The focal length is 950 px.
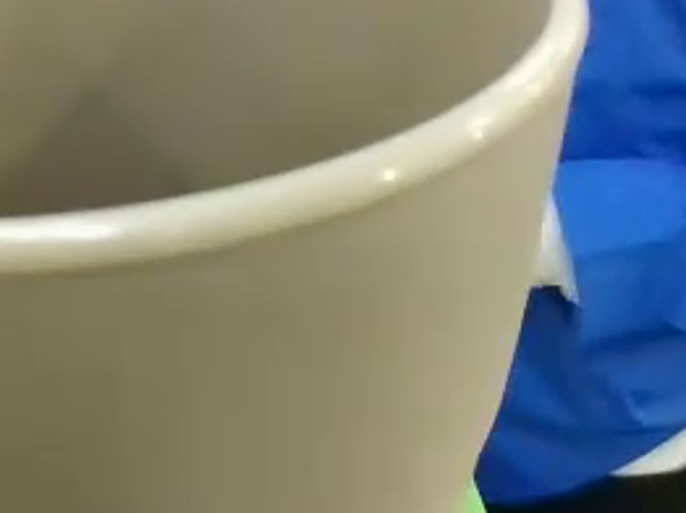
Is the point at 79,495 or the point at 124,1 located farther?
the point at 124,1

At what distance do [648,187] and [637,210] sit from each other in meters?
0.015

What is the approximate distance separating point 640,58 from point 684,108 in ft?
0.138

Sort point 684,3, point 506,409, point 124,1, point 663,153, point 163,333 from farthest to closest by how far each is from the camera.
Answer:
point 506,409 > point 663,153 > point 684,3 > point 124,1 > point 163,333

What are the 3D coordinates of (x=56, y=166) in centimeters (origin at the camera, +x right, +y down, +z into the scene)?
(-3.8, -1.2, 12.2)

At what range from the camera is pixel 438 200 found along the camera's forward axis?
6.2cm

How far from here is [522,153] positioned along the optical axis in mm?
67

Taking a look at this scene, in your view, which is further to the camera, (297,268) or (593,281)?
(593,281)

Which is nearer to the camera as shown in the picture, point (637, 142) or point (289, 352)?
point (289, 352)

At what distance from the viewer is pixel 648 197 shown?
0.510m

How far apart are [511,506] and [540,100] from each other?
70.3cm

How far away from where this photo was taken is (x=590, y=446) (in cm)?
65.6

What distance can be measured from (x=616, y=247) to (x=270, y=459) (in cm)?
46.8

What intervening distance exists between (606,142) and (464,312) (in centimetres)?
52.2

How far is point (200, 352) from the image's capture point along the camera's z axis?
0.196 feet

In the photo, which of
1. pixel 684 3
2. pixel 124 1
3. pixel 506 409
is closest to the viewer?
pixel 124 1

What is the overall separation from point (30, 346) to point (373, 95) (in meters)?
0.064

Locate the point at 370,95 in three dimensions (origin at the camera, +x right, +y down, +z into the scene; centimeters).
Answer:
(0.3, -1.9, 11.2)

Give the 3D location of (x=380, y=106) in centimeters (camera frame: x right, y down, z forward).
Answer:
(0.5, -1.8, 11.1)

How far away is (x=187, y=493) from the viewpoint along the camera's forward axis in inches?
2.67

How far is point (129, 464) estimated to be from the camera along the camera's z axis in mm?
65

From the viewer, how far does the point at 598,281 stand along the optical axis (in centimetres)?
51.7

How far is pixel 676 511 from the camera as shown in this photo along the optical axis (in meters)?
0.727
